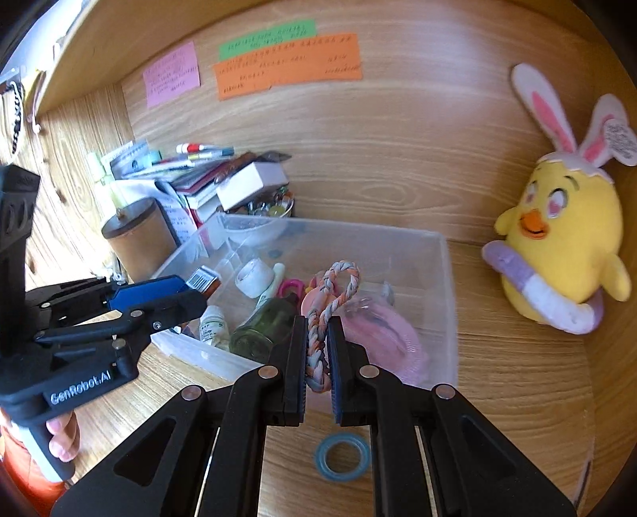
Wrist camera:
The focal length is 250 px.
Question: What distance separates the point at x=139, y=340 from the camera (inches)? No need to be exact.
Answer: 4

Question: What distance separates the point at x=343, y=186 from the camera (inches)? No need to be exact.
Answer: 13

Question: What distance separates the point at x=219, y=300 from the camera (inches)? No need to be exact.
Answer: 11

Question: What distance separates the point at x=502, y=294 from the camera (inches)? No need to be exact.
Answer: 9

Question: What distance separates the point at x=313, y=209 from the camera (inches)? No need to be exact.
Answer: 14

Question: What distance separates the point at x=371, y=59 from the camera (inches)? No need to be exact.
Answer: 8

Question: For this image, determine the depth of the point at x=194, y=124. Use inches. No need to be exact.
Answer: 13

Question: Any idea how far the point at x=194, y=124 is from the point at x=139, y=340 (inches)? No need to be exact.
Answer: 15

